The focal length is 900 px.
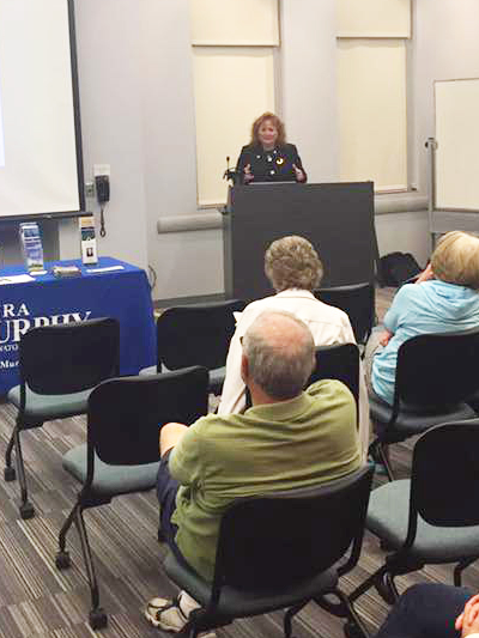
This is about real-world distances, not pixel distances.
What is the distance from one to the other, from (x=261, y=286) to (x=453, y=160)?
2740 millimetres

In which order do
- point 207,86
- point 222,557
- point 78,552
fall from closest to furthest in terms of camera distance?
1. point 222,557
2. point 78,552
3. point 207,86

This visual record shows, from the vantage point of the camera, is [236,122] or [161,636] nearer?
[161,636]

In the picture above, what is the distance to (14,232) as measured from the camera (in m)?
6.81

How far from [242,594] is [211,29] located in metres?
6.22

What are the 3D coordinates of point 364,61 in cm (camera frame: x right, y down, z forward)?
(120, -246, 845)

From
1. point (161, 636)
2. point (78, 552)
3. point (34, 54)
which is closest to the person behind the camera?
point (161, 636)

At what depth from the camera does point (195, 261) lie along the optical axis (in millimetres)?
7843

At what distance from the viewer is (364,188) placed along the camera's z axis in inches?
273

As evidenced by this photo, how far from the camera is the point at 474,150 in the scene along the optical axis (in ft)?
26.8

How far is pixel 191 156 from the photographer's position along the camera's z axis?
7.66 m

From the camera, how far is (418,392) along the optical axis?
138 inches

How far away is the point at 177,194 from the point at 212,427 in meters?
5.65

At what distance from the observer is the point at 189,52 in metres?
7.43

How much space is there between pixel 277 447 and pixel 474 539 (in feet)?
2.34

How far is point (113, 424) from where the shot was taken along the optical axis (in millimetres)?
2898

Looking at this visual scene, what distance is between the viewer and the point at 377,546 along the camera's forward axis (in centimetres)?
340

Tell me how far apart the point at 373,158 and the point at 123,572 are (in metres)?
6.17

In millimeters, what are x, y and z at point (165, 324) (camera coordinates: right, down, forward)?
(-324, 23, 3978)

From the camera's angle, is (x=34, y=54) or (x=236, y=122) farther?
(x=236, y=122)

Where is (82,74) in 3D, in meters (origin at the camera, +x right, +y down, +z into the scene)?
(-1.22, -1.90, 6.84)

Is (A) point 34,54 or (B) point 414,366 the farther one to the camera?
(A) point 34,54

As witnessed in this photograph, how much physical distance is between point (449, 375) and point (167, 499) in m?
1.44
